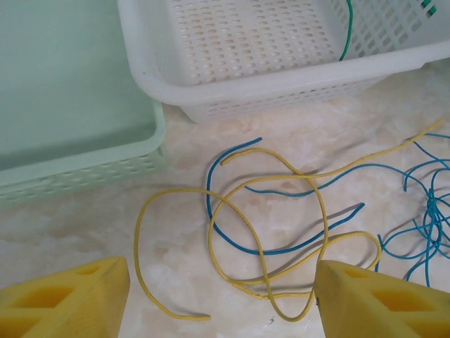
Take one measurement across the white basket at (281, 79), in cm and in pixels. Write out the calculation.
Physical span ≈ 21.6 cm
Edge pixels: (129, 61), (434, 61)
Span in pixels = 434 - 129 = 305 px
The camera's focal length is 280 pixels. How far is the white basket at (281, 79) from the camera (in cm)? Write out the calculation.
Distance from the camera = focal length * physical span / span in pixels = 280 * 21.6 / 305 = 19.8 cm
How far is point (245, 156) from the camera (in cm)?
27.8
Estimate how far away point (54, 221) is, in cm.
25.0
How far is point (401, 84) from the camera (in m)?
0.313
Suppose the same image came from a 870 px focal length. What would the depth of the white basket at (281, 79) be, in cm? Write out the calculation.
Distance from the camera = focal length * physical span / span in pixels = 870 * 21.6 / 305 = 61.6 cm
